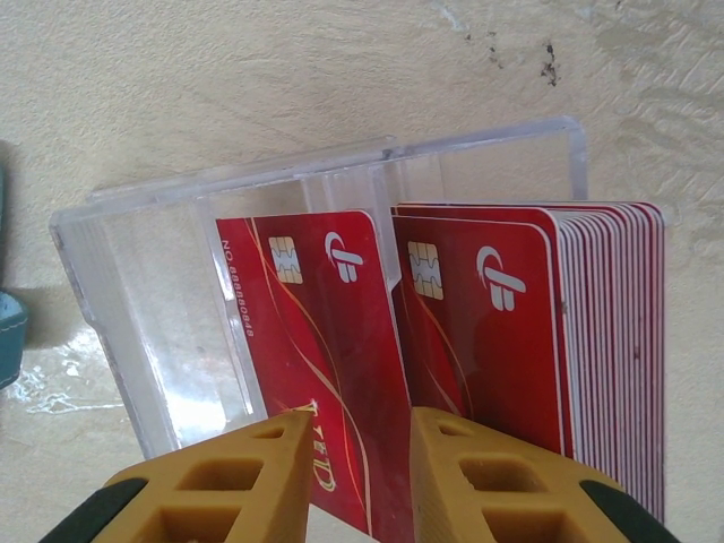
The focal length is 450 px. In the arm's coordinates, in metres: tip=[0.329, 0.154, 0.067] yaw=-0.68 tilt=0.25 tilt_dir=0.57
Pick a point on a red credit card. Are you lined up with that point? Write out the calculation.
Red credit card: at (479, 279)
Spot straight below the gripper: (361, 422)
Offset right in the image ≈ 0.019 m
Offset up in the image ≈ 0.036 m
Image right, in the arm's axes = (cos(yaw), sin(yaw)) = (cos(-0.68), sin(-0.68)) = (0.778, -0.629)
Image up, in the arm's axes = (-sin(yaw), cos(yaw)) = (0.629, 0.778)
Move = offset right × image right + offset up × image up = 0.019 × (0.778, -0.629) + 0.036 × (0.629, 0.778) = (0.037, 0.016) m
New position = tip + move = (0.329, 0.154) + (0.037, 0.016) = (0.366, 0.170) m
Distance to move = √(0.037² + 0.016²) = 0.040 m
Lined up (within 0.02 m)? 0.040 ≥ 0.02, so no
